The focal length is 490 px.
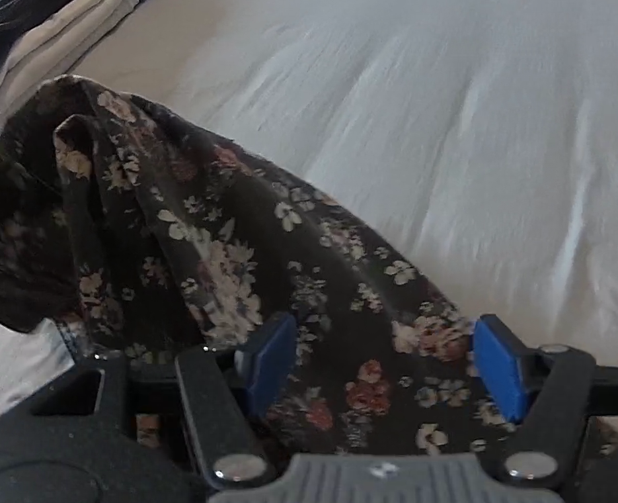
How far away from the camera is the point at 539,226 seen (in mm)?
353

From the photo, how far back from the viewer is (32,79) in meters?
0.532

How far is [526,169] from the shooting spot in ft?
1.273

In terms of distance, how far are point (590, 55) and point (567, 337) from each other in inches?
14.39

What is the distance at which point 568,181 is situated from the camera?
37.3cm

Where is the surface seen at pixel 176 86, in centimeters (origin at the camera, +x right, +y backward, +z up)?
(-15.9, -53.6, 18.6)

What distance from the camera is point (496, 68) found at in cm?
47.2

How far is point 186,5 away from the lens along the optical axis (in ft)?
2.188

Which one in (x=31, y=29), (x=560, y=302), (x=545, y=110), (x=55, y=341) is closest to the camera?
(x=560, y=302)

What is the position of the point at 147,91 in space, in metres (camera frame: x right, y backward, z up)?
(-0.196, -0.539, 0.182)

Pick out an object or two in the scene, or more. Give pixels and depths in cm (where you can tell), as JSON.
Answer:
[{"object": "dark floral cotton garment", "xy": [237, 237]}, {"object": "pale grey sheet", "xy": [528, 59], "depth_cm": 47.6}]

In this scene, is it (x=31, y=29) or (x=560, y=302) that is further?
(x=31, y=29)

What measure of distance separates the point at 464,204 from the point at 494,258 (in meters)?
0.056

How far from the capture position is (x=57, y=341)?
0.365 meters

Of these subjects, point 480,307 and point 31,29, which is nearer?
point 480,307

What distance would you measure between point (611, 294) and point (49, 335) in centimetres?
44.2

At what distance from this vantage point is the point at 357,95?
0.475 meters

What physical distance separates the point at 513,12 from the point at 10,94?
647 millimetres
